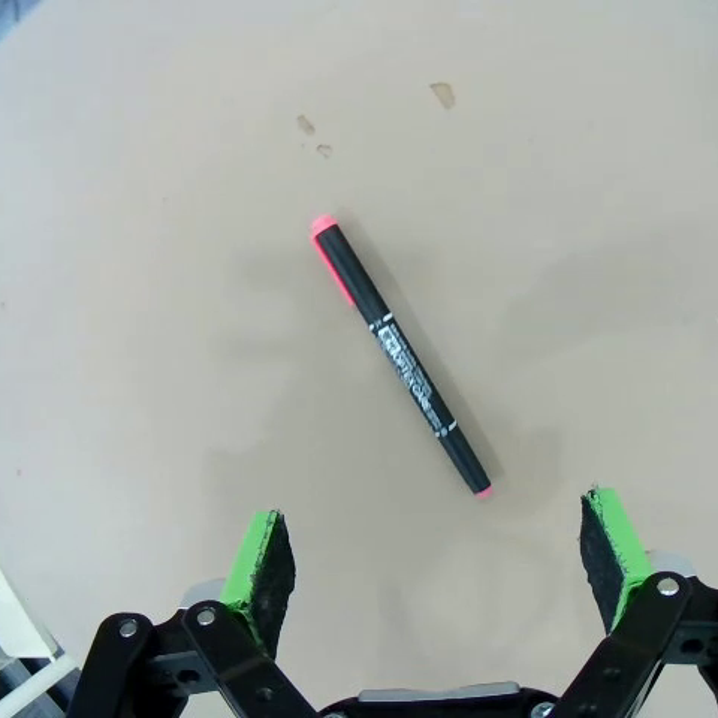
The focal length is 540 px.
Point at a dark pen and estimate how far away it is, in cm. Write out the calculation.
Location: (400, 361)
Endpoints: (317, 220), (483, 494)
Apparent size = √((483 − 317)² + (494 − 220)²) = 320 px
Real size ≈ 13.5 cm
Depth = focal length × real size ÷ apparent size = 540 × 13.5 ÷ 320 = 22.8 cm
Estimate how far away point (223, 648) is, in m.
0.083
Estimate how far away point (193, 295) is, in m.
0.225
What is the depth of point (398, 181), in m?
0.211
